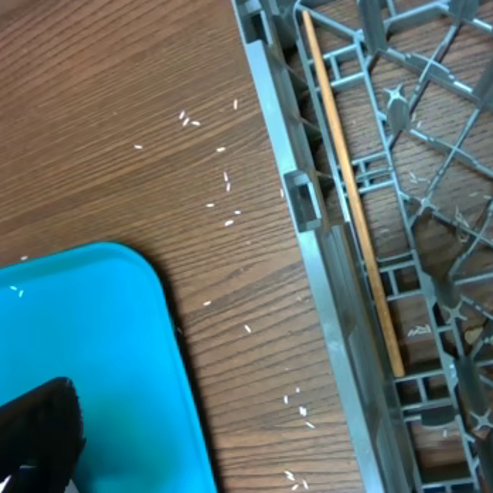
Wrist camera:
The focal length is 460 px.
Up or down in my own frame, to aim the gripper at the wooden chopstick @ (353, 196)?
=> down
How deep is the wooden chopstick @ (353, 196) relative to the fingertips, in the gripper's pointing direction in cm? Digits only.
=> 20.5
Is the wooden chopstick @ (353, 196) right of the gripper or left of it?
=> right
